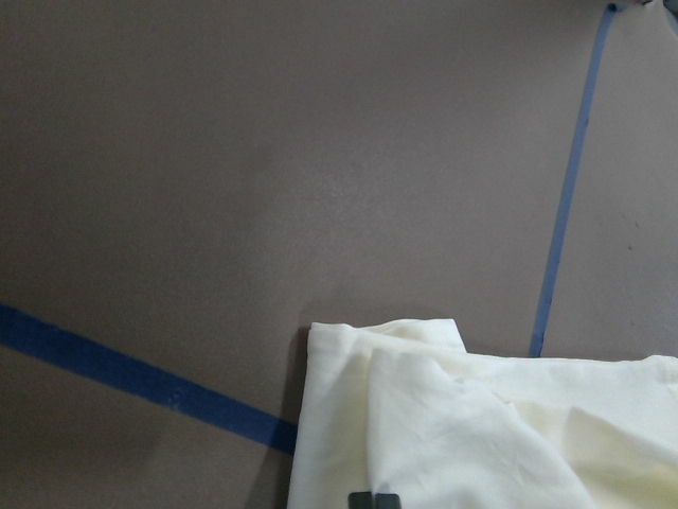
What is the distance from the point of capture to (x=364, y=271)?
20.7 centimetres

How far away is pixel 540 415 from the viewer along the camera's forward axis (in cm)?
22.7

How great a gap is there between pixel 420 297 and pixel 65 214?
0.469 ft

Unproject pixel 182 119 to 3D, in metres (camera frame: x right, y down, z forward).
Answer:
(-0.055, -0.048, 0.172)

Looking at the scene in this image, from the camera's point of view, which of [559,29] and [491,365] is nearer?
[491,365]

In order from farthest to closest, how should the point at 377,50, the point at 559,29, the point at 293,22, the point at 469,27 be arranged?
the point at 559,29 > the point at 469,27 > the point at 377,50 > the point at 293,22

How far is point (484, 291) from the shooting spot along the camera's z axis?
24.5 centimetres

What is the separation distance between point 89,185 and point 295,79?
3.57 inches

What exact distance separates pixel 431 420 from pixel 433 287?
68mm

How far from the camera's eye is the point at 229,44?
186 millimetres

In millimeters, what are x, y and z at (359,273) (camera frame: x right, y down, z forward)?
(8, 7, 205)

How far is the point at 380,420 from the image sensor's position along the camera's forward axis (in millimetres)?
170

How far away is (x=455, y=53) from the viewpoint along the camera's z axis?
256 millimetres

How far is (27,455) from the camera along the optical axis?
13.5cm

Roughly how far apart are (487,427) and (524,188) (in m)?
0.14

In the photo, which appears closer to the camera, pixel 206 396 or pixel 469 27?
pixel 206 396

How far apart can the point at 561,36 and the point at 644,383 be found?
0.720ft

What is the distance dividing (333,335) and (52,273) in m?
0.10

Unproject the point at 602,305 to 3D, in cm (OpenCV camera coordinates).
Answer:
(16.2, 3.0, 30.3)

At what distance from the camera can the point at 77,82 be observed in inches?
6.11

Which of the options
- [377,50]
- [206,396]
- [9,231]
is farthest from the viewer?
[377,50]

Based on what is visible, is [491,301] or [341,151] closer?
[341,151]

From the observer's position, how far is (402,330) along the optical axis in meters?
0.20
